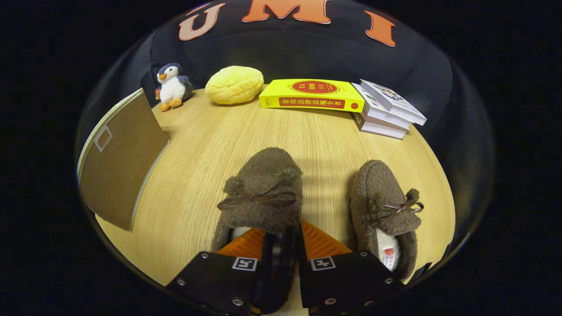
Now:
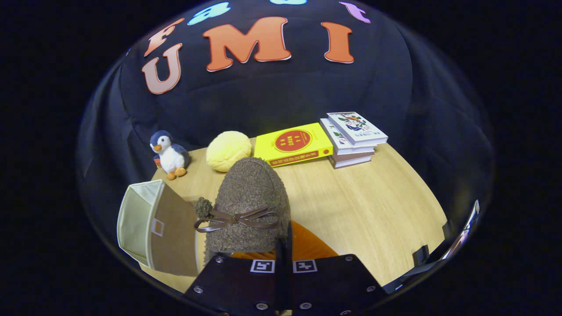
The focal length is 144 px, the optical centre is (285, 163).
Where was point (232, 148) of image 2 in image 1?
[238, 76]
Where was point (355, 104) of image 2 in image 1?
[391, 84]
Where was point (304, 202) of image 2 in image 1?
[312, 153]
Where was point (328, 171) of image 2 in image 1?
[351, 130]
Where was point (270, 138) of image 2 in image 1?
[288, 81]
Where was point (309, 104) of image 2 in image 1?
[343, 66]
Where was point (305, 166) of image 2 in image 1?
[323, 117]
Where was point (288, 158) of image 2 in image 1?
[304, 99]
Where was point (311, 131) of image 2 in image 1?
[340, 85]
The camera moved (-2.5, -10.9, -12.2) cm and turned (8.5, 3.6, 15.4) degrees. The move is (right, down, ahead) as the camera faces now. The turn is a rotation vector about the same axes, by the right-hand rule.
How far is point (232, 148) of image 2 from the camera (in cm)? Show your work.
Same point in image 1: (238, 76)
Lens distortion: too large to triangulate
Depth by eye ~ 42.9 cm
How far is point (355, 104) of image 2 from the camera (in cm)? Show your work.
Same point in image 1: (391, 84)
Lens distortion: too large to triangulate
Depth by eye ~ 63.9 cm
